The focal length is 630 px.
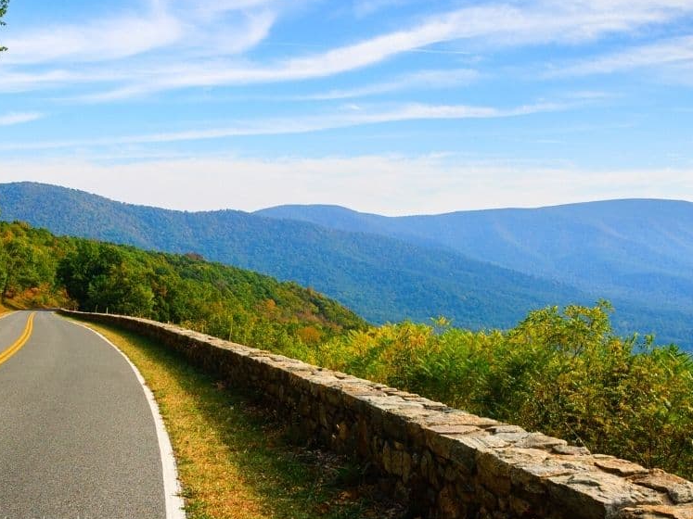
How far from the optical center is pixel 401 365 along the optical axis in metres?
10.7

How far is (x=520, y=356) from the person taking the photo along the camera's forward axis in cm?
785

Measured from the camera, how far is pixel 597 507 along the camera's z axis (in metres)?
3.38

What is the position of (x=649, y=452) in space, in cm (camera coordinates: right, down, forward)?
(287, 183, 580)

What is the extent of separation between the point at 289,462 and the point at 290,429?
1.13 meters

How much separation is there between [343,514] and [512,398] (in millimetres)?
3002

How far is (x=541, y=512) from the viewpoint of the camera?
386cm

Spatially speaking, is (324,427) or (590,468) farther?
(324,427)

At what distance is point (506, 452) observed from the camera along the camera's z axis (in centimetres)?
454

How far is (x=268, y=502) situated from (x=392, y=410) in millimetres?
1477

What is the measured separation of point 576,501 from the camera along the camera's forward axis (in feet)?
11.6

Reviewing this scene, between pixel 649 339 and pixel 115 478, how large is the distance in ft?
19.7

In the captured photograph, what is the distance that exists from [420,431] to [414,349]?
17.5 ft

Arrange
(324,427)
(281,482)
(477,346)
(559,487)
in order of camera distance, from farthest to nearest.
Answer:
(477,346)
(324,427)
(281,482)
(559,487)

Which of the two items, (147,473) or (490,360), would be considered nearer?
(147,473)

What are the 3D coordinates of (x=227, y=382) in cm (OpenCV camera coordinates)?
(-248, 259, 1344)

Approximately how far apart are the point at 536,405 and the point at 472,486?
9.67ft

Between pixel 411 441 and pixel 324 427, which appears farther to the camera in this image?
pixel 324 427

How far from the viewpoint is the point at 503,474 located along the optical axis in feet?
13.9

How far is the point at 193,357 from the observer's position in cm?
1726

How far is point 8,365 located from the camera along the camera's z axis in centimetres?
1686

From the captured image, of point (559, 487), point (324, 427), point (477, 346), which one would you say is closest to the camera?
point (559, 487)

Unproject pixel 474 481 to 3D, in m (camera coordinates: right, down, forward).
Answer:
(0.95, 1.64, 4.61)
